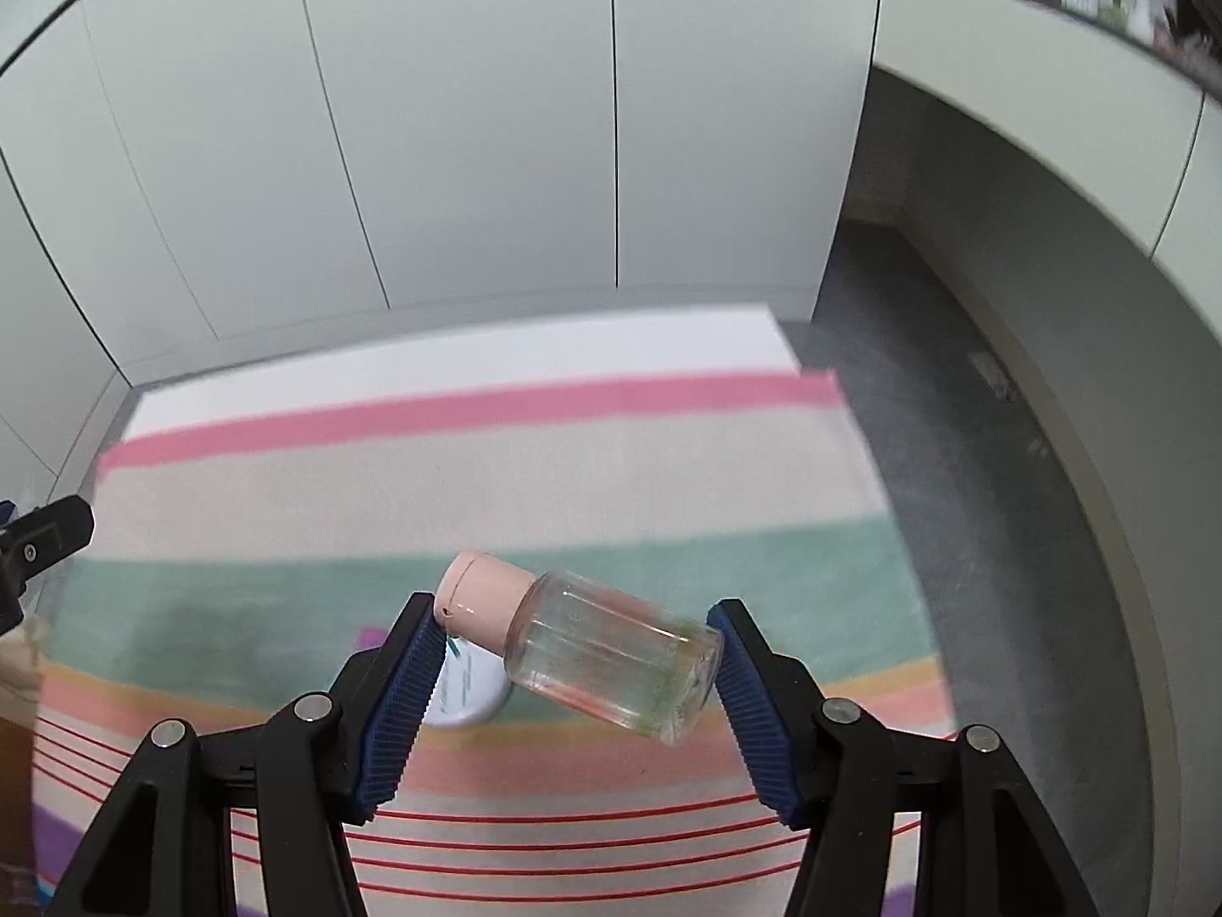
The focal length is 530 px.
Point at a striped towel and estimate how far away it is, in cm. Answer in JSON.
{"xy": [557, 872], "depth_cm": 16.6}
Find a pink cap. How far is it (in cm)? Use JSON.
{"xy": [481, 589], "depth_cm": 10.7}
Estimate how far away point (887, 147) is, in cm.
114.5
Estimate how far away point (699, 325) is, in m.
0.351
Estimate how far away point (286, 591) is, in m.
0.245
